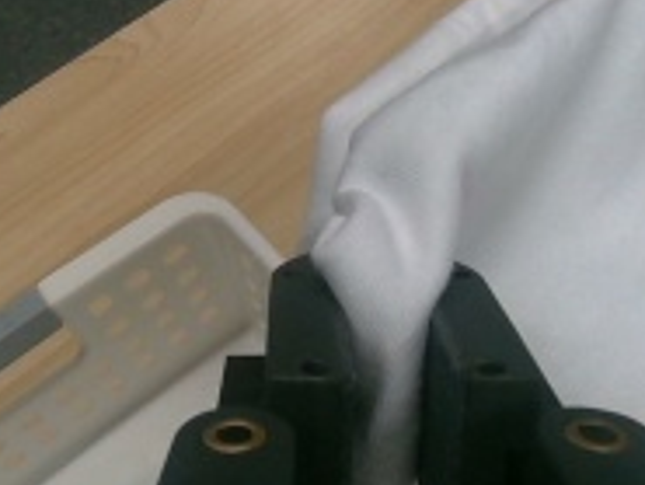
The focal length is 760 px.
[request] Does the surface at (629, 151) or the surface at (158, 333) sit farther from the camera?
[reply] the surface at (158, 333)
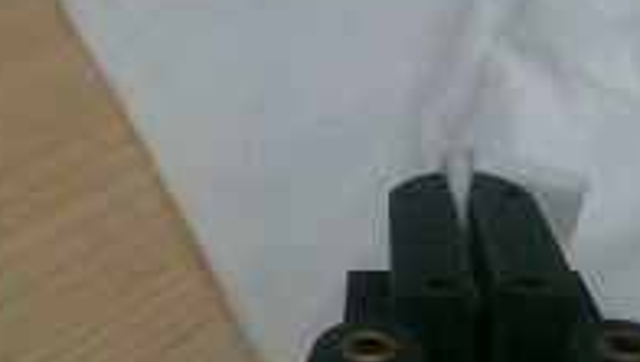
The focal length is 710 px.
[request] Does the surface at (83, 125) or the surface at (432, 291) sit farther from the camera?
[reply] the surface at (83, 125)
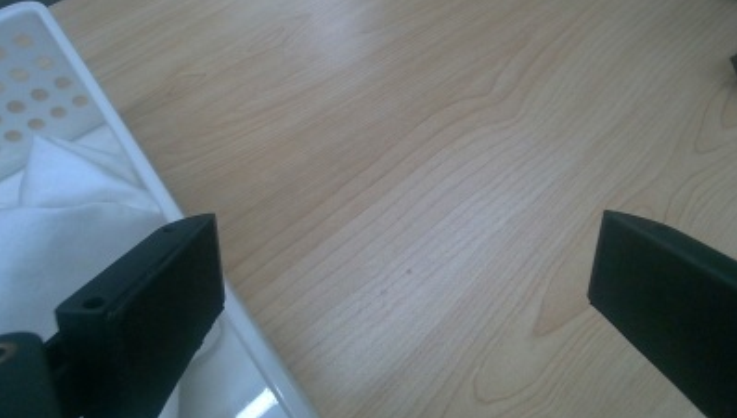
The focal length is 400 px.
[request] Does the cloth near (52, 233) or the surface at (305, 147) sit farther from the camera?
[reply] the surface at (305, 147)
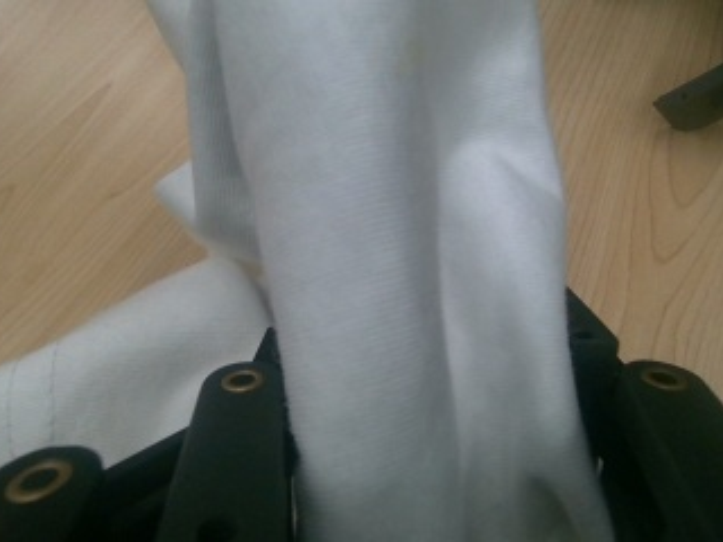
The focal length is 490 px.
[request] Does the surface at (227, 427) or the surface at (509, 89) sit farther from the camera?
[reply] the surface at (509, 89)
